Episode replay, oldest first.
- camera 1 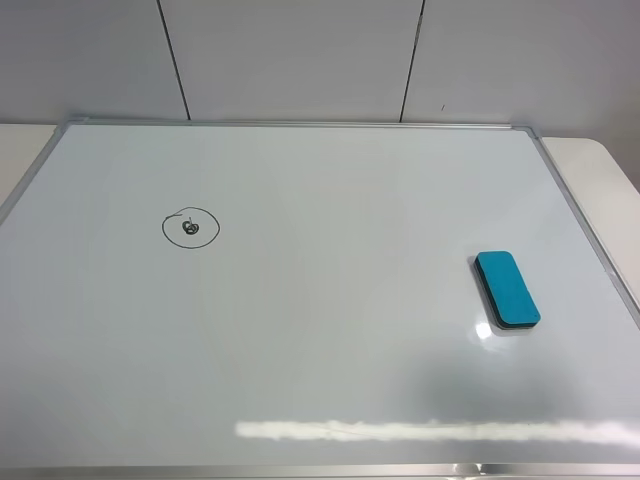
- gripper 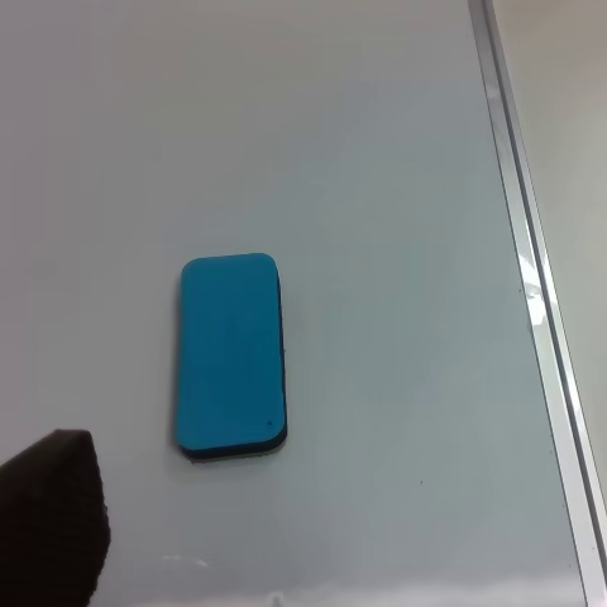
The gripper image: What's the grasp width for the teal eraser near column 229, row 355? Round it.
Somewhere near 2 in.
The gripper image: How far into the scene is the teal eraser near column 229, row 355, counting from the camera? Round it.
Around 15 in.
